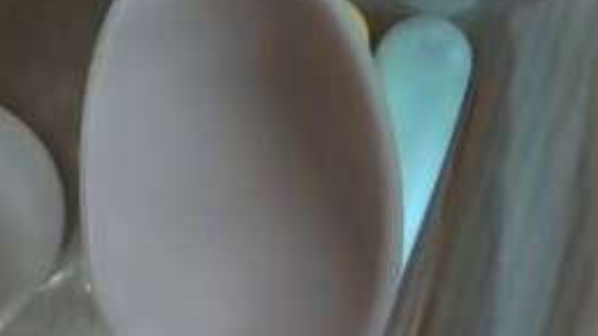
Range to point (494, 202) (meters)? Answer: 0.188 m.
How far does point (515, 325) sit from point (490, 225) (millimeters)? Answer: 27 mm.
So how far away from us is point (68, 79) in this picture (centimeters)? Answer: 18.7 cm.
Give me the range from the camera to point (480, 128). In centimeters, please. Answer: 18.6 cm.
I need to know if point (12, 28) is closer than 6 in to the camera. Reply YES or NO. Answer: NO.
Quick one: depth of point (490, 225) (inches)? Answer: 7.4 in.
